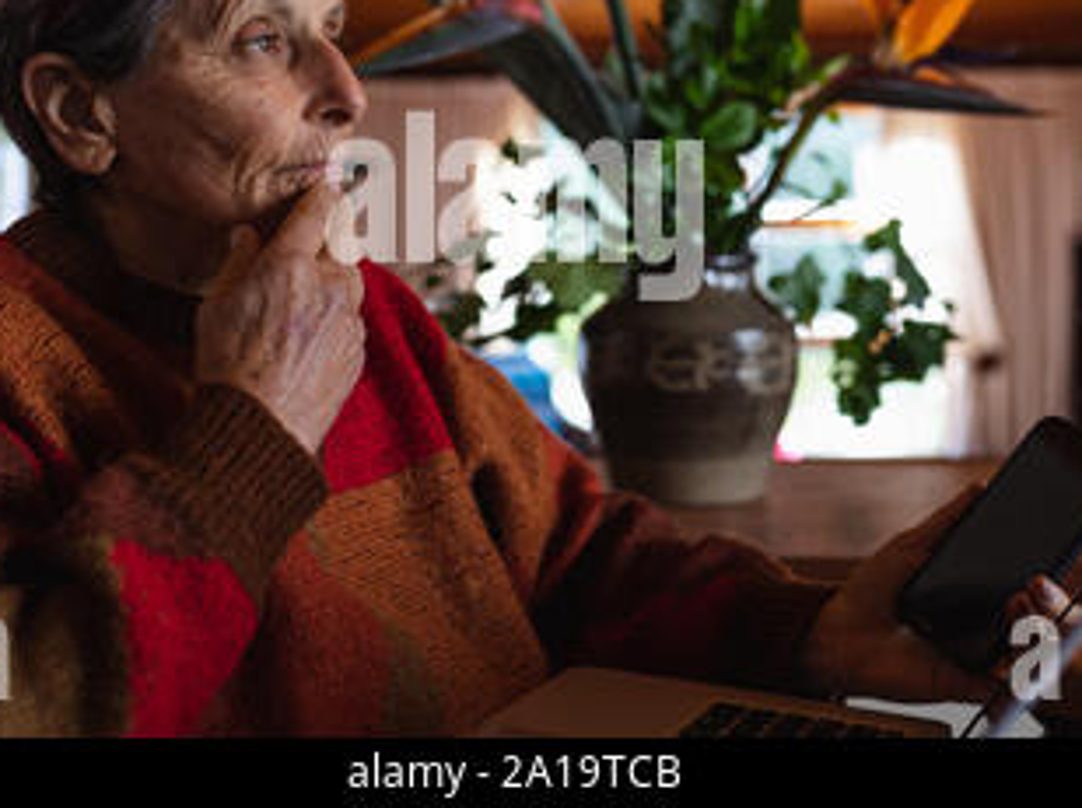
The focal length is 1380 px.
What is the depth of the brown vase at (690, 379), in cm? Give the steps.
Edges: (710, 258), (710, 506)
Real span ≈ 24.0 cm
Span in pixels = 506 - 258 = 248 px
Distance = focal length * real span / span in pixels = 1380 * 24.0 / 248 = 133.5 cm
